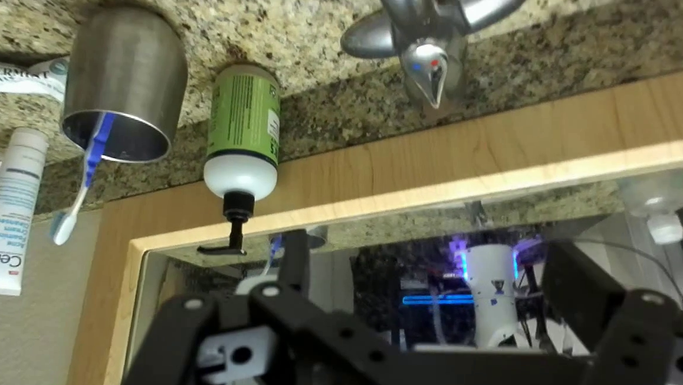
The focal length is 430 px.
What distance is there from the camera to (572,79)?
0.362 meters

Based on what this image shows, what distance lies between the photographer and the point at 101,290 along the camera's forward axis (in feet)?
1.554

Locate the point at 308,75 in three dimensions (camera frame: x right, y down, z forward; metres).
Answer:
(-0.034, -0.120, 0.450)

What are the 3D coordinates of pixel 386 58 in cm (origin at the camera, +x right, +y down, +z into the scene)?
(4.4, -13.3, 43.0)

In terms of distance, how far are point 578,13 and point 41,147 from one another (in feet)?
1.964

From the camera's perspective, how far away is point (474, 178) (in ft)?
1.190

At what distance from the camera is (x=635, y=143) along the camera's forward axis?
0.324 metres

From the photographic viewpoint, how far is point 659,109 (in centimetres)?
32.5

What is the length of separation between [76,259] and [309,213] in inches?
12.70

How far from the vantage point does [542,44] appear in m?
0.384

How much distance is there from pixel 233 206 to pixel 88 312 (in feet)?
0.745

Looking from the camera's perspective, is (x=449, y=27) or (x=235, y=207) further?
(x=235, y=207)

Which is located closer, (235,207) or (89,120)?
(89,120)

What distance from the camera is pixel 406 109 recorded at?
0.414 meters

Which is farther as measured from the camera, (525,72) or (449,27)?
(525,72)

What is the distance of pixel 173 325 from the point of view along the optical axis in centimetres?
9.8

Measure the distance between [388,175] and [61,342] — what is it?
0.415 m

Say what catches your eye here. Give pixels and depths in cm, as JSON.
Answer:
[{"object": "rounded metal cup", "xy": [126, 69], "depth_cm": 32.7}, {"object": "slim toothbrush", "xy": [96, 146], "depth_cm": 35.1}]
